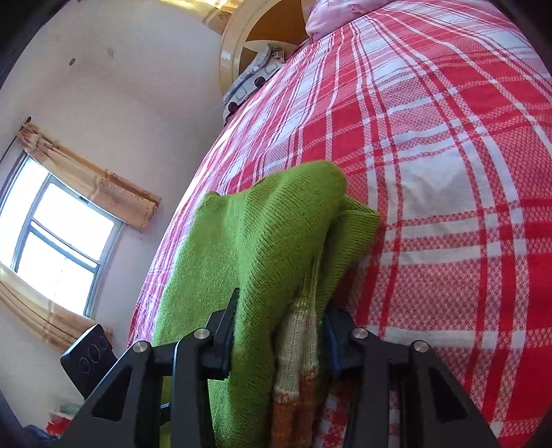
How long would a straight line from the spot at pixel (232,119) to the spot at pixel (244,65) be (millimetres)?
621
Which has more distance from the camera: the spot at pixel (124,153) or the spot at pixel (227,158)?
spot at pixel (124,153)
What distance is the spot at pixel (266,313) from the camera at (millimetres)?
81
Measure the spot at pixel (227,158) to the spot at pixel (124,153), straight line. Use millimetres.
1611
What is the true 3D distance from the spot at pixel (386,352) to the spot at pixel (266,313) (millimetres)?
50
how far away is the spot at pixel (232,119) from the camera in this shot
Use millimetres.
1055
